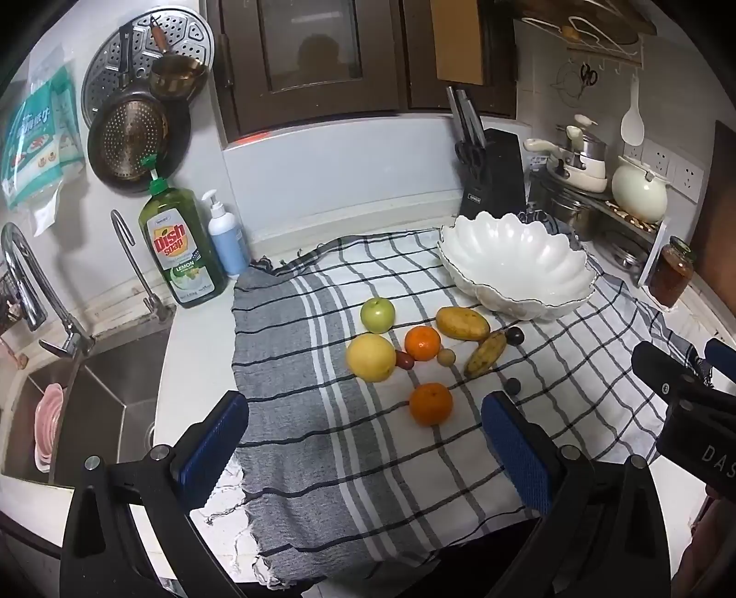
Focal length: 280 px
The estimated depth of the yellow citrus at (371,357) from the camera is 31.1 cm.
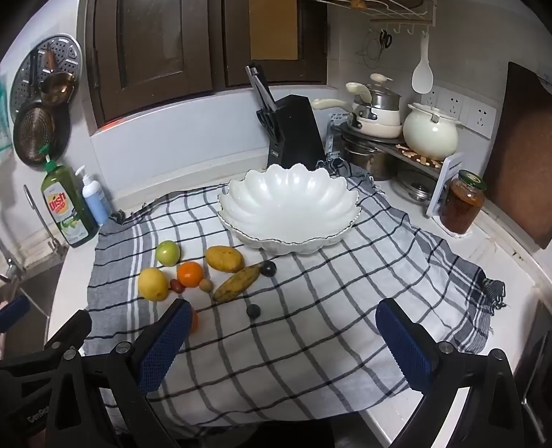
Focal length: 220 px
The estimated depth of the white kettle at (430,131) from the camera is 41.3 cm.
